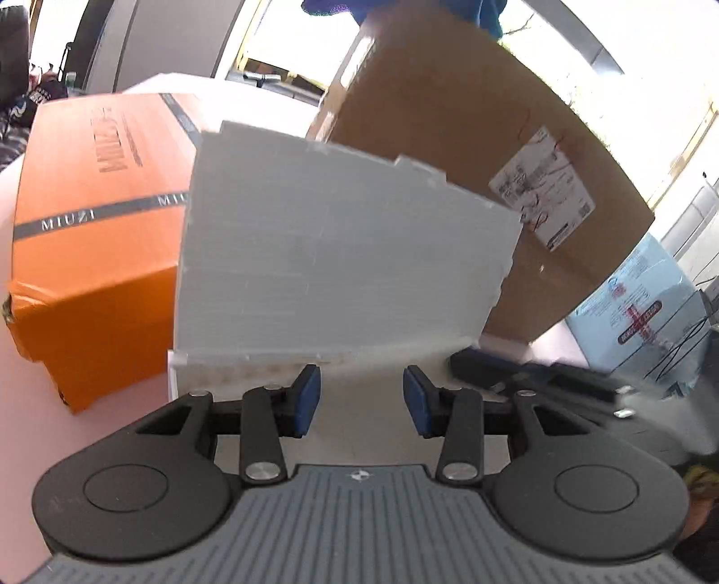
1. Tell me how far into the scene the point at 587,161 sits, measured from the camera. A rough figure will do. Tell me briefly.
Approximately 0.25 m.
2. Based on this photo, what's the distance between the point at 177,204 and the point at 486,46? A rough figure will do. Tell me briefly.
They're about 0.24 m apart.
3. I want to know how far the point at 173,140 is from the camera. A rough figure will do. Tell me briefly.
0.23 m, roughly.
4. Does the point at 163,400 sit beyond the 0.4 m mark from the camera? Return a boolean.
False
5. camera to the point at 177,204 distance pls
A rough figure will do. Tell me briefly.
Roughly 0.18 m.
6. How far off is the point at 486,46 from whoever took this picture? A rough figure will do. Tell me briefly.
I'd say 0.18 m.
